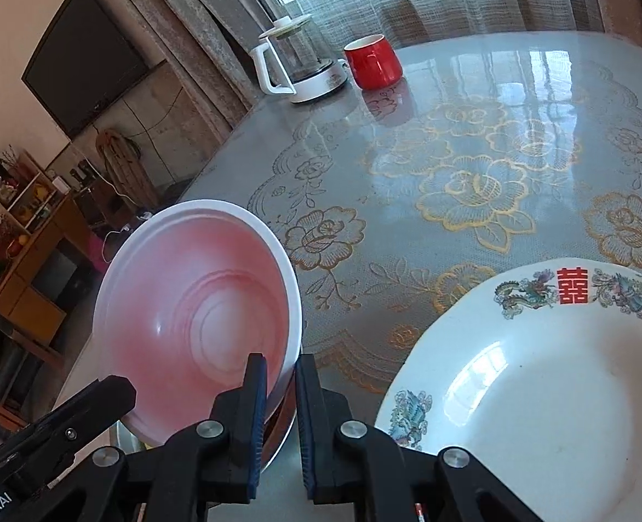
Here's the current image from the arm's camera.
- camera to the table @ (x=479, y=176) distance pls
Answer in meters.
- 0.306 m, roughly.
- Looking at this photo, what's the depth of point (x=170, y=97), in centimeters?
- That's 133.0 cm.
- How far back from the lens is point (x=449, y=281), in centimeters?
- I'd say 24.7 cm.
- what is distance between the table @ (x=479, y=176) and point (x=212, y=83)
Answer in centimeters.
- It comes to 114.1 cm.
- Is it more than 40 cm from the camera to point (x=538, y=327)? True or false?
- False.
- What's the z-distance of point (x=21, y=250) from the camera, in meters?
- Roughly 1.941 m from the viewpoint.
